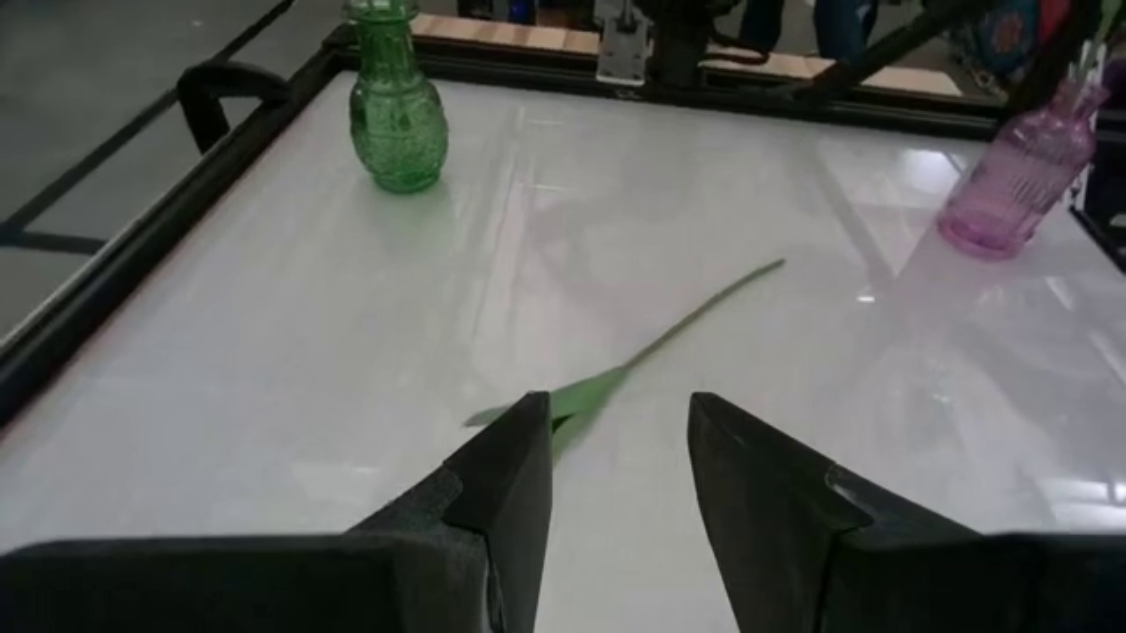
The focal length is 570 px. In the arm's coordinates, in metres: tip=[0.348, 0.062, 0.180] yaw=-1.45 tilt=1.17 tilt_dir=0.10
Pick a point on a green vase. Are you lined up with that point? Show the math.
Green vase: pixel (400, 130)
Spot straight below the gripper: below the image
Offset right in the image: about -0.131 m
Offset up in the image: about 0.338 m
Image right, in the arm's axes = (cos(yaw), sin(yaw)) = (cos(-1.45), sin(-1.45)) = (0.121, -0.993)
Image up, in the arm's axes = (-sin(yaw), cos(yaw)) = (0.993, 0.121)
Move = offset right * image right + offset up * image up = -0.131 * (0.121, -0.993) + 0.338 * (0.993, 0.121) = (0.320, 0.171) m
Target = tip + move = (0.348, 0.062) + (0.320, 0.171) = (0.668, 0.233) m
Length of the move = sqrt(0.320^2 + 0.171^2) = 0.363 m
Lined up (within 0.02 m)? 0.363 >= 0.02, so no
